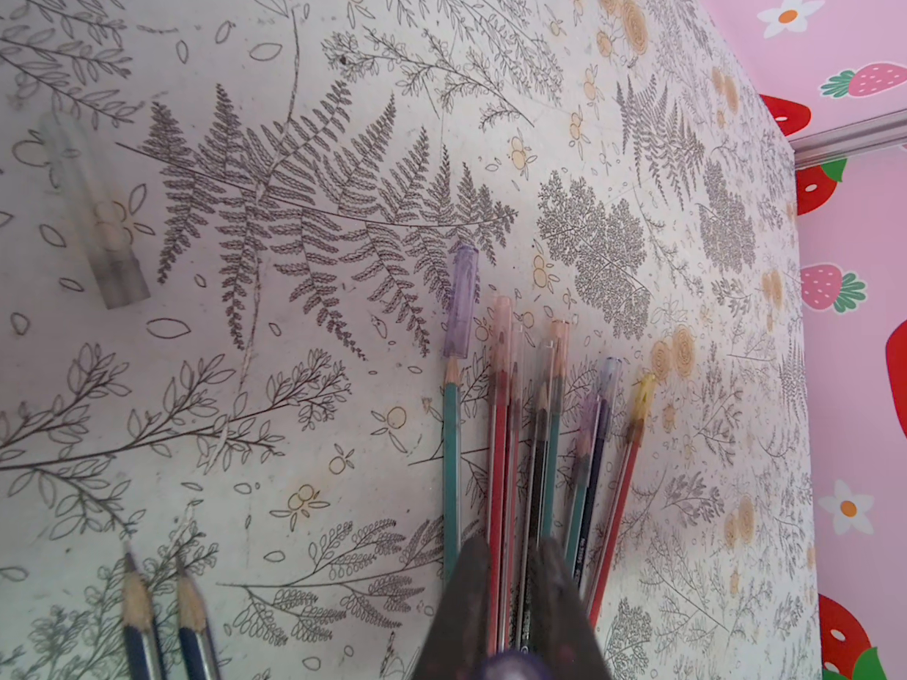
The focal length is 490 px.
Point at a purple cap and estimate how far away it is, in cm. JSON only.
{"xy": [466, 257], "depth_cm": 21.7}
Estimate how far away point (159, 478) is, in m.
0.134
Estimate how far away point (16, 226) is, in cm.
12.0
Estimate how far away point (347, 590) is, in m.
0.168
